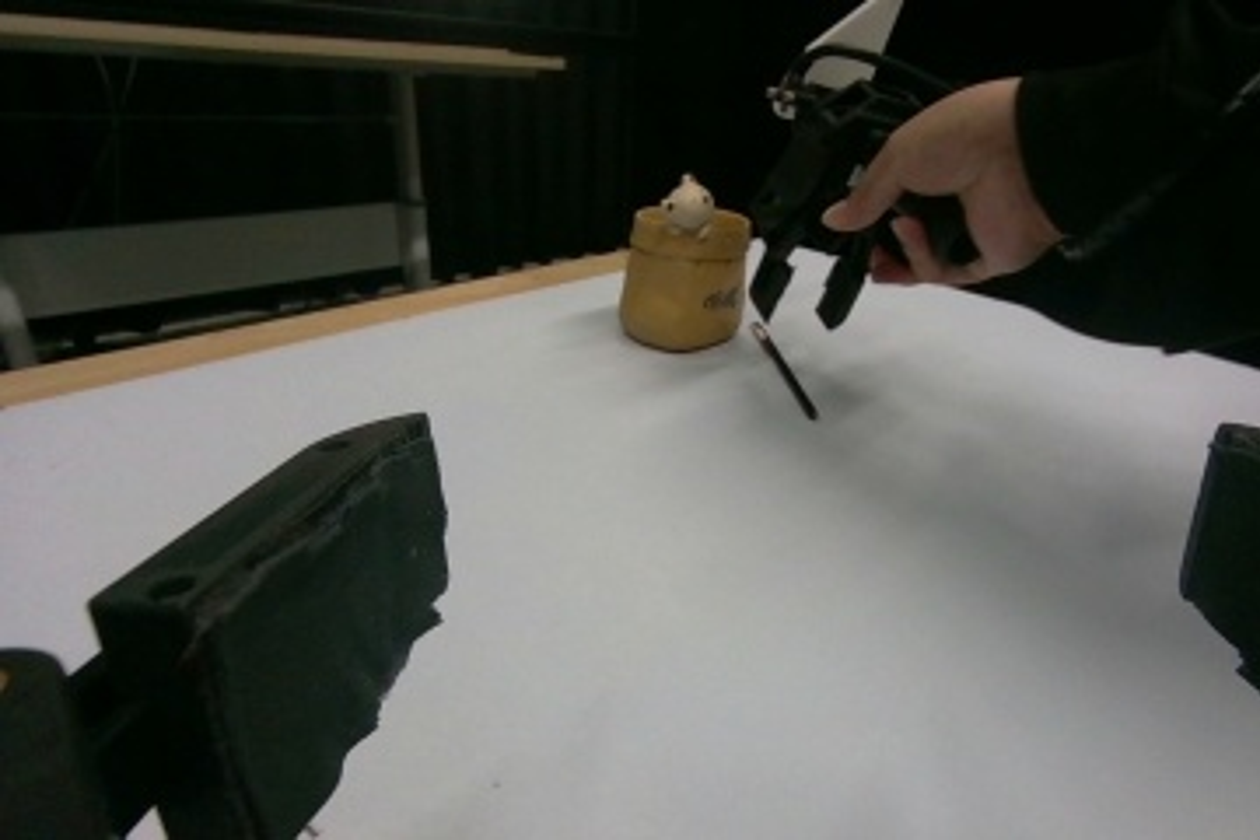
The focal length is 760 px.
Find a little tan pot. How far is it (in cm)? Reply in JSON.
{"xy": [680, 278], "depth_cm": 46.5}
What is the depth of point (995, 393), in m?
0.48
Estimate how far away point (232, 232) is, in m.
1.56
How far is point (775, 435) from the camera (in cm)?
39.8
